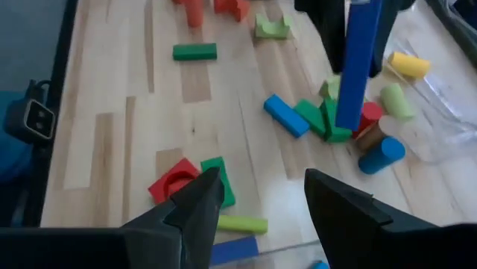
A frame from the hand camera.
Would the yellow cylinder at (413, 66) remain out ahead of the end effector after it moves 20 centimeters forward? Yes.
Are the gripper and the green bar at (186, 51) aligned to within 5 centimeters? No.
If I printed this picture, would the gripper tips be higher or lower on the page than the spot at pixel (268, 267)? Higher.
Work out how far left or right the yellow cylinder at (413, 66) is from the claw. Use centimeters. 27.7 centimeters to the right.
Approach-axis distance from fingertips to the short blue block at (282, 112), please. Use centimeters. 25.7 centimeters.
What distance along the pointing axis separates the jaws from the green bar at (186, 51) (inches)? 13.2 inches.
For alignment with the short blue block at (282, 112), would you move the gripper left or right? Right.
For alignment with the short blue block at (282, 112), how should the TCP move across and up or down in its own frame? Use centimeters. 4.9 centimeters to the right, 3.9 centimeters down.
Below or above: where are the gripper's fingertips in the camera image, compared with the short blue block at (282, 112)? Below.
